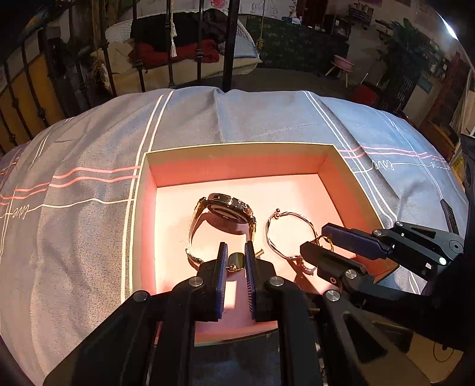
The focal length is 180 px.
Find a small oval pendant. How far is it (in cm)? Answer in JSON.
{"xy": [237, 259], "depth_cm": 12.5}
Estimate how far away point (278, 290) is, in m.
0.071
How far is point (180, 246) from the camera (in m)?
0.150
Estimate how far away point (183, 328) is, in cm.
5.0
